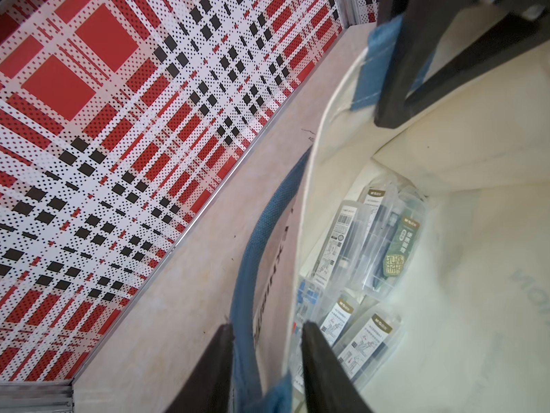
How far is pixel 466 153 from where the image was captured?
189mm

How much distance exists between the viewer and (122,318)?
0.561 m

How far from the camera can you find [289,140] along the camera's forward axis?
0.570 meters

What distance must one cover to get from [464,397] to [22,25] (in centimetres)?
69.9

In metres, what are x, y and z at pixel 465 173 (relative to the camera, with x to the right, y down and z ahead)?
(0.169, -0.027, 0.214)

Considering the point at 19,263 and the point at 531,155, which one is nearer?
the point at 531,155

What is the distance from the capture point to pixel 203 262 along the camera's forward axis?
20.12 inches

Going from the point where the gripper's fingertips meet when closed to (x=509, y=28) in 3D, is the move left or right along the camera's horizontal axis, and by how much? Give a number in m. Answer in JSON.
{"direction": "right", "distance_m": 0.102}

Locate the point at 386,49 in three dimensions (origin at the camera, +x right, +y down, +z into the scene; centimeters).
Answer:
(4.9, -6.6, 10.5)

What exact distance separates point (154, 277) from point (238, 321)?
56.0 centimetres

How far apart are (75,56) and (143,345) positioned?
1.732 feet

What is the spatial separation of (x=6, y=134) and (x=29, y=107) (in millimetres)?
53

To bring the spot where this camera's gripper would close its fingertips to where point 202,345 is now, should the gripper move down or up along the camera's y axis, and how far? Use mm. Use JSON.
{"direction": "down", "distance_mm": 182}

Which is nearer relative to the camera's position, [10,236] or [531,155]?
[531,155]

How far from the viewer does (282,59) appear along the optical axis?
0.653m

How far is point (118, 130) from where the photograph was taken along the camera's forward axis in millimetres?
458

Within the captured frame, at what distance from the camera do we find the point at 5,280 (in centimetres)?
41.3

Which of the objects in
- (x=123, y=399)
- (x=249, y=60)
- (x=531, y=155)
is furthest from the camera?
(x=249, y=60)

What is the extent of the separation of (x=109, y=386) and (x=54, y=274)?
247 mm

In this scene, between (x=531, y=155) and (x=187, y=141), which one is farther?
(x=187, y=141)

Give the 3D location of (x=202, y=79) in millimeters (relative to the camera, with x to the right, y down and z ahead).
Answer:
(-170, -279, 532)

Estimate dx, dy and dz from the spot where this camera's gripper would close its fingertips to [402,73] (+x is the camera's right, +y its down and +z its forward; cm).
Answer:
(6.1, -10.5, 1.0)

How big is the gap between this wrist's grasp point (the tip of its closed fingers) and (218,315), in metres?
0.368

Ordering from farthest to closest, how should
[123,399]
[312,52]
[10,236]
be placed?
[312,52] → [123,399] → [10,236]

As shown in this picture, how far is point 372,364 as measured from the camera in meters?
0.265

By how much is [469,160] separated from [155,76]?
0.537 m

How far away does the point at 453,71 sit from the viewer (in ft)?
0.370
